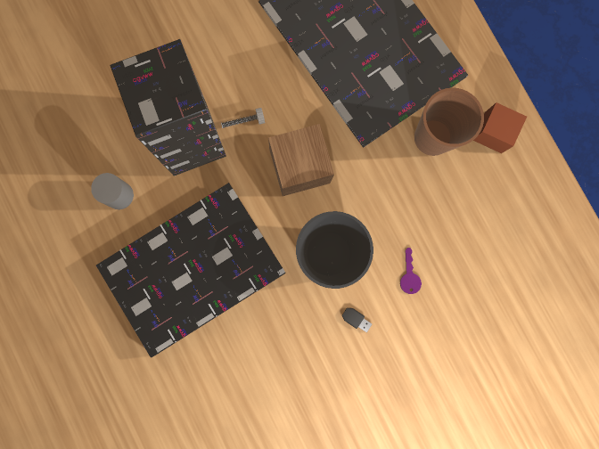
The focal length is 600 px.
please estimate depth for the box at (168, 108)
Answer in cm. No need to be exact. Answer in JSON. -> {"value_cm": 54}
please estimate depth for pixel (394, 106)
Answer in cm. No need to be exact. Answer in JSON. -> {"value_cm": 74}
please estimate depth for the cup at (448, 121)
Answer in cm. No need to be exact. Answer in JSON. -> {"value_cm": 73}
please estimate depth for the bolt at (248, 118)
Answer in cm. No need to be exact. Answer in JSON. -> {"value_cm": 73}
